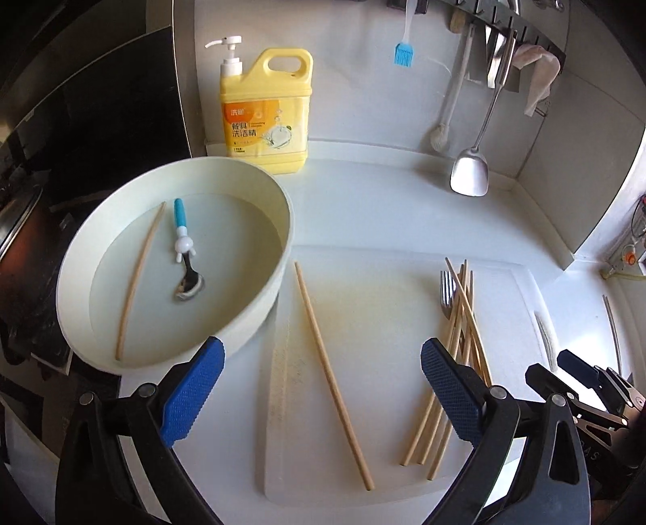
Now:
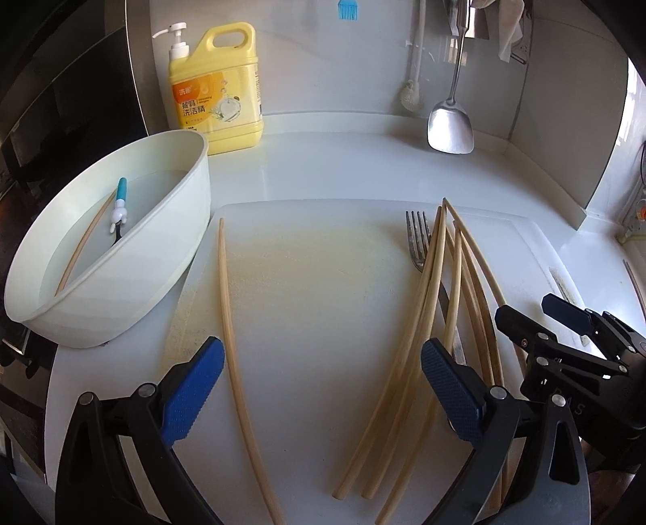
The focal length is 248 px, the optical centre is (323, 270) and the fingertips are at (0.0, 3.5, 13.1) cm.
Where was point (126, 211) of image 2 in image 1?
[191, 241]
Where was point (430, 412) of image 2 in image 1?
[447, 425]
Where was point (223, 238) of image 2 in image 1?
[303, 283]
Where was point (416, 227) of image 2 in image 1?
[446, 285]
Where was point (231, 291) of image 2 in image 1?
[320, 331]
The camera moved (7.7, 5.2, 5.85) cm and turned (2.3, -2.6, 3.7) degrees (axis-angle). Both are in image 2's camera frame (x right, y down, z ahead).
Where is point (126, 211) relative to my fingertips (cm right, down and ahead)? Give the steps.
Match in image 1: (191, 241)
Lens distortion: too large to triangulate
Depth by eye ≈ 20.4 cm
Right of the camera ≈ -21.8 cm
Down from the camera ≈ -6.5 cm
Offset = (right, down, depth) − fingertips = (-21.8, -6.5, 20.4) − (0.0, 3.5, 13.1) = (-21.8, -10.0, 7.3) cm
Between the fingers? no
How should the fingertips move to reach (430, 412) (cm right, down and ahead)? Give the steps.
Match in image 1: (447, 425)
Lens distortion: too large to triangulate
Depth by eye ≈ 11.2 cm
Right of the camera ≈ 6.0 cm
Down from the camera ≈ 7.9 cm
Offset = (right, down, depth) − fingertips = (6.0, 7.9, 11.2) − (0.0, 3.5, 13.1) = (6.0, 4.4, -1.9) cm
Between the fingers? no
